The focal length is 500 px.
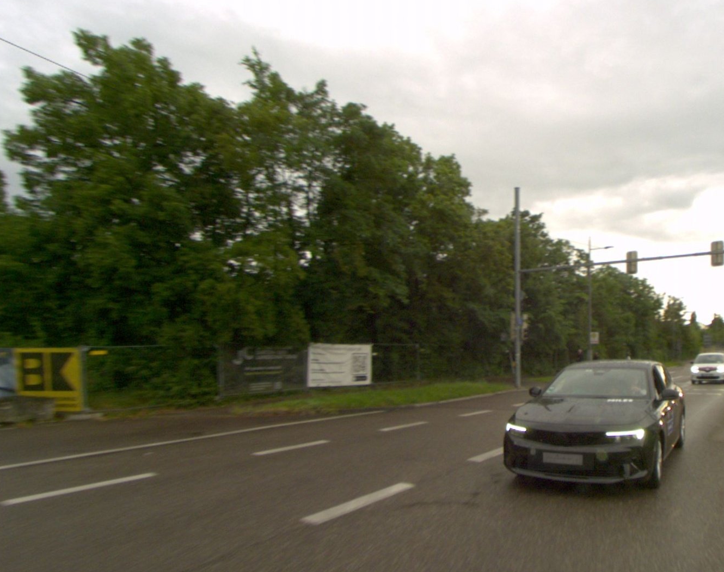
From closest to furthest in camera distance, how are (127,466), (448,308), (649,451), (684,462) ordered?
(649,451) < (684,462) < (127,466) < (448,308)

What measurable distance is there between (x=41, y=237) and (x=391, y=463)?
604 inches

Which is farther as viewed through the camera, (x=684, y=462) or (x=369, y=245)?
(x=369, y=245)

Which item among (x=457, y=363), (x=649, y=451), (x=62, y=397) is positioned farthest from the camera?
(x=457, y=363)

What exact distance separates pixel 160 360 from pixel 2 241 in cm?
563

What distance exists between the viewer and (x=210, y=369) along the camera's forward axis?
686 inches

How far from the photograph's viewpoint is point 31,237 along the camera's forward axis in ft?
62.3

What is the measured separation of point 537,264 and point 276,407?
2449 centimetres

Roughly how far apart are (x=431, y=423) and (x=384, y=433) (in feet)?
6.26

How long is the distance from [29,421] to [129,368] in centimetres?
334

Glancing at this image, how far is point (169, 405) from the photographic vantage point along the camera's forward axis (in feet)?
54.4

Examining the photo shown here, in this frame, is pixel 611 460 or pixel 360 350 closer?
pixel 611 460

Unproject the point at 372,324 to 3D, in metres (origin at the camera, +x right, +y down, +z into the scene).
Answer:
(0.73, 1.90, 25.16)

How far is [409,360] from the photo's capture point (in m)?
24.3

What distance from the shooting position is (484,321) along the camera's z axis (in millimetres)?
25375

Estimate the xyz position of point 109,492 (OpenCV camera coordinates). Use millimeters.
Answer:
(-3182, 2747, 7179)

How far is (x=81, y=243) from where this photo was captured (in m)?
18.0

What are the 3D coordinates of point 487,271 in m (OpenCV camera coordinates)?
(7.61, -0.90, 29.11)

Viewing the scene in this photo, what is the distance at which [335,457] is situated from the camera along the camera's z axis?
844cm

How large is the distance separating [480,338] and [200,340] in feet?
50.9

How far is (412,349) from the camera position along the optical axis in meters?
24.7

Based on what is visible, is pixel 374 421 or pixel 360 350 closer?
pixel 374 421

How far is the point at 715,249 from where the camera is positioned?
18046mm
